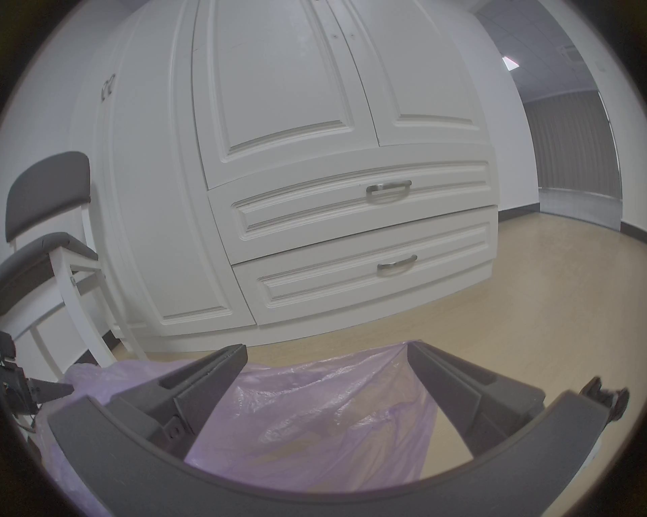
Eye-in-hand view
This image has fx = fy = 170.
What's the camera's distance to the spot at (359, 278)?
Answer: 0.43 metres
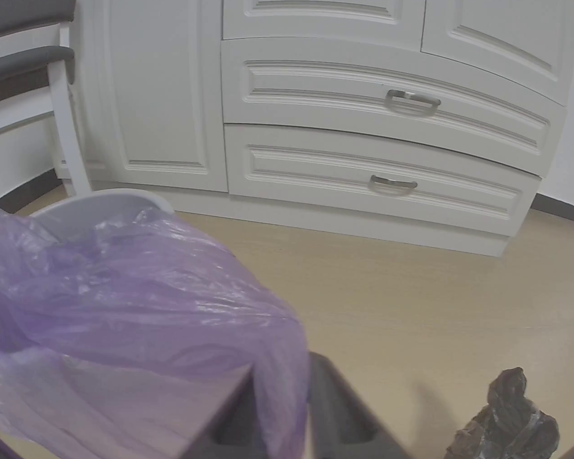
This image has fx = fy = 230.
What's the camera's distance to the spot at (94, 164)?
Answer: 0.64 metres
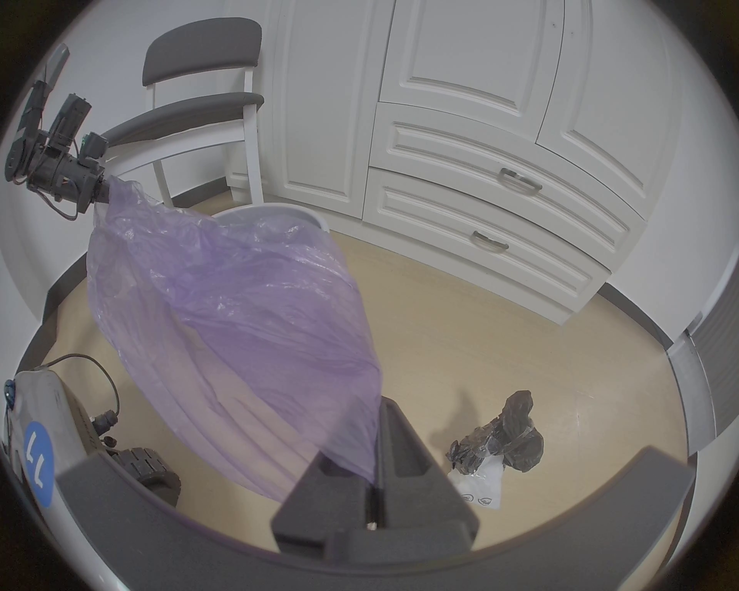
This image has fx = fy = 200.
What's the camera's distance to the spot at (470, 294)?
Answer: 0.58 metres
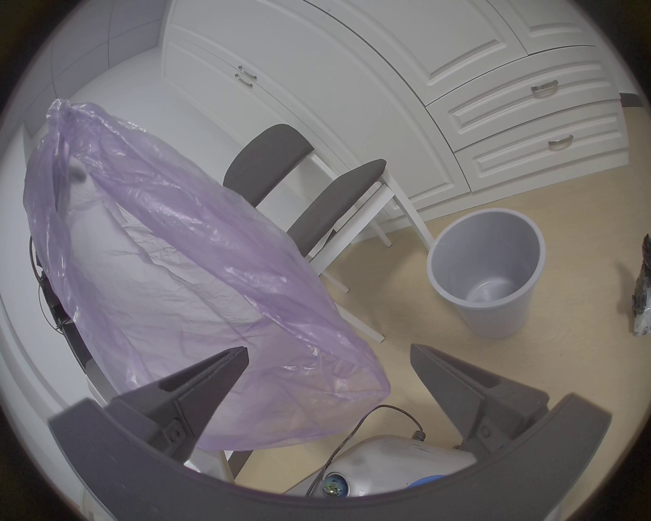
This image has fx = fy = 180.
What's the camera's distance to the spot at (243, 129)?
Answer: 0.74 metres
